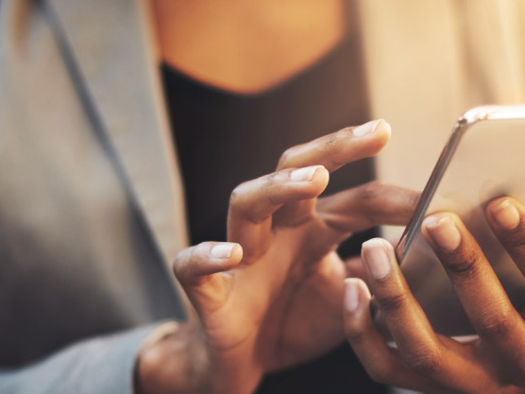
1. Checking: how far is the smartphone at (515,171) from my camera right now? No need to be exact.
43 centimeters
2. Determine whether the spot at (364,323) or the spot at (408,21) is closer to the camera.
the spot at (364,323)
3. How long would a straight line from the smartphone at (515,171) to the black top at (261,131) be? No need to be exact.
19 centimeters
